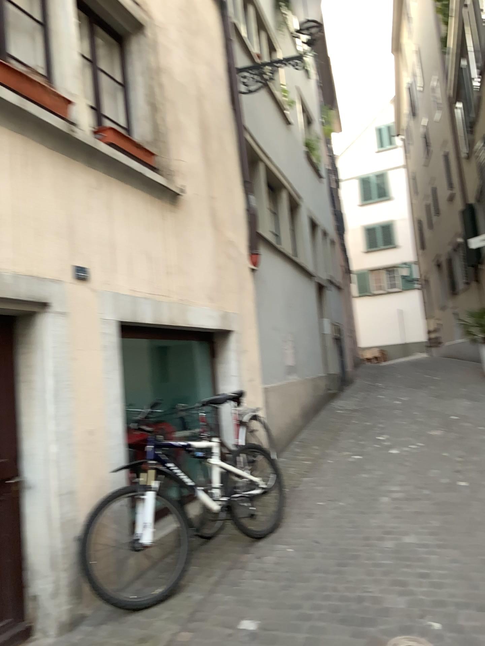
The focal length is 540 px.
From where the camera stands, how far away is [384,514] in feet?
12.8

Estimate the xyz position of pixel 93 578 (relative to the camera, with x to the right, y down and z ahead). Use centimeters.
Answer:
(-83, 143, 298)

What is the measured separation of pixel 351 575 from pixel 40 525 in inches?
68.2

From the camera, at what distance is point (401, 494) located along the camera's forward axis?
4.29 meters

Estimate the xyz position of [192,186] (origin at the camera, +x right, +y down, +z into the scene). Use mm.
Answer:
(-443, -1157, 4605)

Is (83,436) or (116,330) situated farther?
(116,330)

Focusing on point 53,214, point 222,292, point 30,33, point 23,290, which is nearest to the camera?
point 23,290

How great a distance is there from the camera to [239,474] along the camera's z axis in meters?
3.71

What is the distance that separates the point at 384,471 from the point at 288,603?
2.40 meters

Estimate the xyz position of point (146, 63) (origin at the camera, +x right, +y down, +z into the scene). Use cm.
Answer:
(-81, -215, 445)

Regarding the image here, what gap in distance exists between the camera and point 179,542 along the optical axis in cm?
338

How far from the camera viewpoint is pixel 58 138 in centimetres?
310

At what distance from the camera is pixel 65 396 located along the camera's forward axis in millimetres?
2934

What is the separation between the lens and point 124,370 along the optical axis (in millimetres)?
4699

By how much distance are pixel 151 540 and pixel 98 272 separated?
174cm

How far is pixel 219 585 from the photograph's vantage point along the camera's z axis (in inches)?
121

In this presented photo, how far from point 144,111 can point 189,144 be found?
1.71 feet

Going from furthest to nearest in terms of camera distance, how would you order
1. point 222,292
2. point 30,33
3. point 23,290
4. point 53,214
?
point 222,292, point 30,33, point 53,214, point 23,290

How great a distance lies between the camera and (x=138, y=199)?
387cm

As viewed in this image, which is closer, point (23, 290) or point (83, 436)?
point (23, 290)

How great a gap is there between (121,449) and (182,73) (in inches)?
130

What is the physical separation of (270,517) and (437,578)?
131cm
